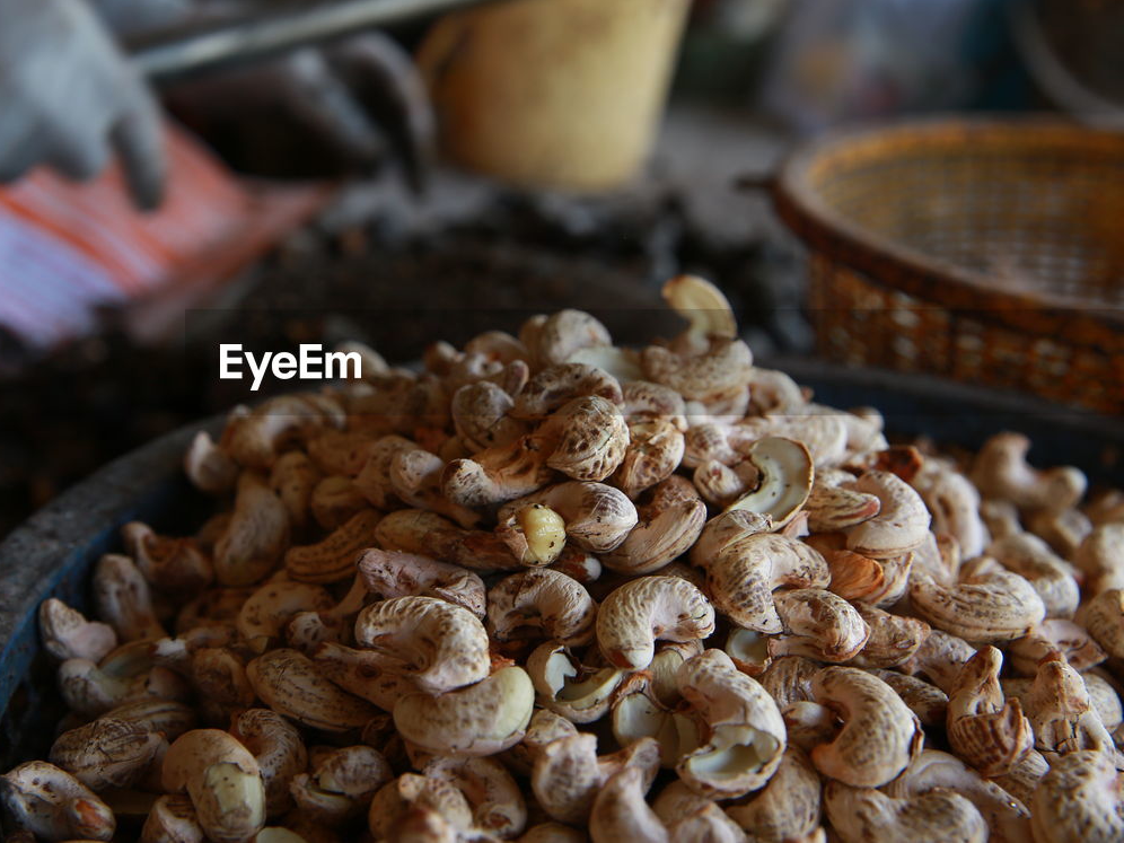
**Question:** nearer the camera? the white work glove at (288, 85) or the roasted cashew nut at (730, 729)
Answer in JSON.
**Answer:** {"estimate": "roasted cashew nut"}

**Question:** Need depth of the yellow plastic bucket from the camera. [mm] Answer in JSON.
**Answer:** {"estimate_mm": 852}

